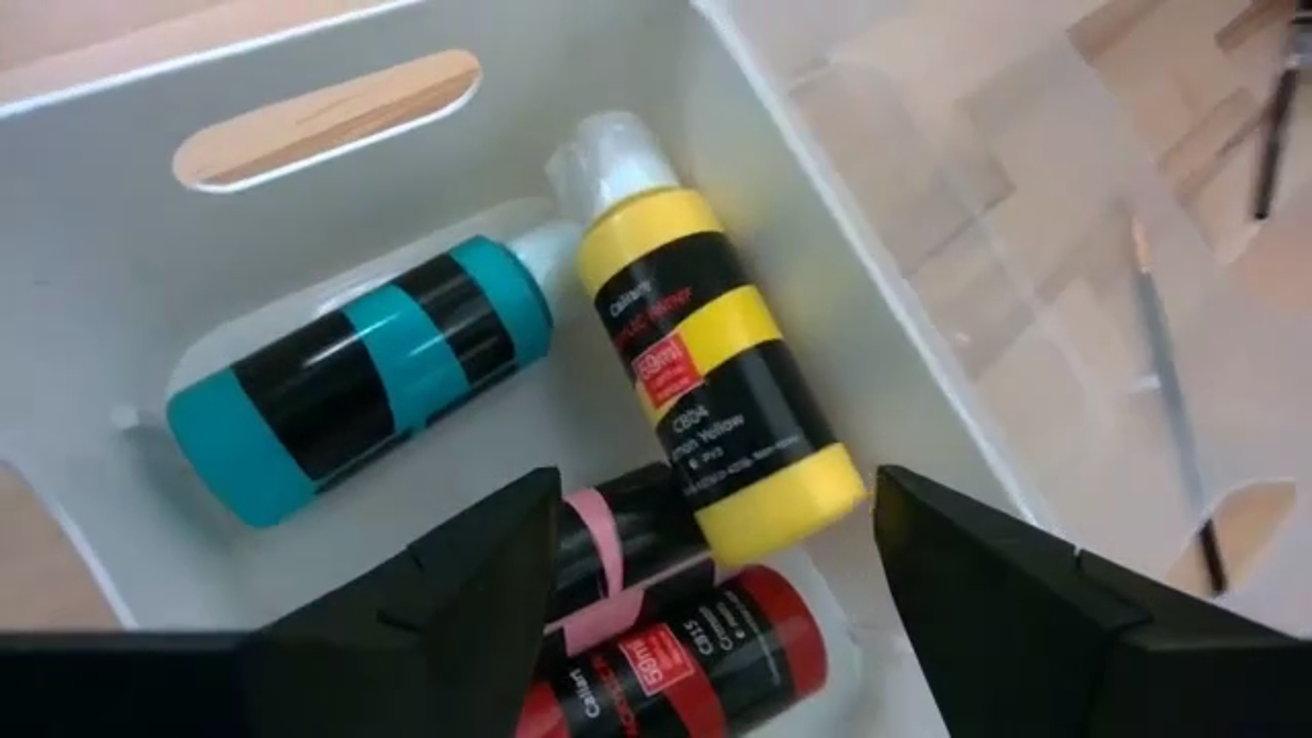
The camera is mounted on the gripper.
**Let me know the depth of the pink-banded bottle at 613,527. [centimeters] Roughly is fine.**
15 centimeters

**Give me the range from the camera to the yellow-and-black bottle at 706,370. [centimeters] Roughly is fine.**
13 centimeters

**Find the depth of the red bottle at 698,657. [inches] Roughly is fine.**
6 inches

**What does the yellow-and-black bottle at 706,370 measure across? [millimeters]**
32 millimeters

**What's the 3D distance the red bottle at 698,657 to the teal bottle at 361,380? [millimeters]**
93 millimeters

